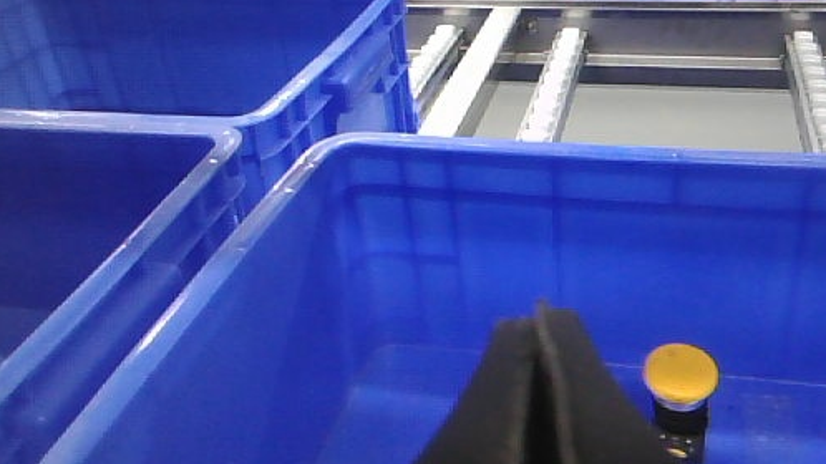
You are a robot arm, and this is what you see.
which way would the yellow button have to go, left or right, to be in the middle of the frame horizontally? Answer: Left
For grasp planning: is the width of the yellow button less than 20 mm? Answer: No
